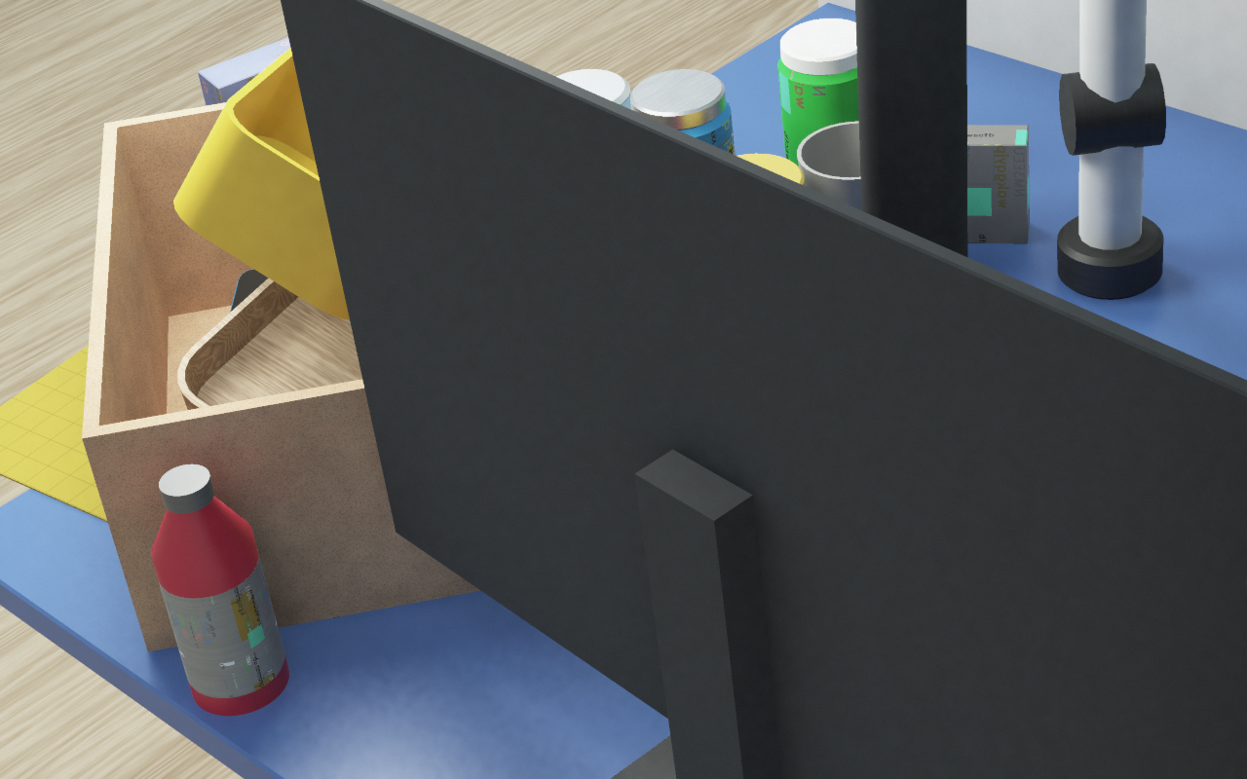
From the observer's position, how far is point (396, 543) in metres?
1.448

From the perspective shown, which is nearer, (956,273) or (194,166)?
(956,273)

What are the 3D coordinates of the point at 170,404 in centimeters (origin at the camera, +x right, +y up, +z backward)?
(-33.0, -1.1, -168.6)

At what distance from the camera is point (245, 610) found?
1374mm

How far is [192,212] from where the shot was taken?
1446 mm

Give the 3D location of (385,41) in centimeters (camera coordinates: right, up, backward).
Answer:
(-11.8, 17.2, -114.5)

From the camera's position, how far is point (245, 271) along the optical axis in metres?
1.772

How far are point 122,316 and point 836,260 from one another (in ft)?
2.403

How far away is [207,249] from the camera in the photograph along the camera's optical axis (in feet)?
5.762

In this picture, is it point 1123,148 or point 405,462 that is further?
point 1123,148

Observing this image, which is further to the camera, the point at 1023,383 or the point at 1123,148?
the point at 1123,148

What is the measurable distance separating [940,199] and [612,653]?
1.066ft

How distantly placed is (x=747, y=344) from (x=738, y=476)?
84 mm

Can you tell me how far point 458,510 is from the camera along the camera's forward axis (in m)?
1.333

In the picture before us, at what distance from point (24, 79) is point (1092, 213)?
2.603 metres

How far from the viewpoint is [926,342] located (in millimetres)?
929

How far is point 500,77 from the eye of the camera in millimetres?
1079

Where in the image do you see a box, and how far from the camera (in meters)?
(998, 184), 1.715 meters
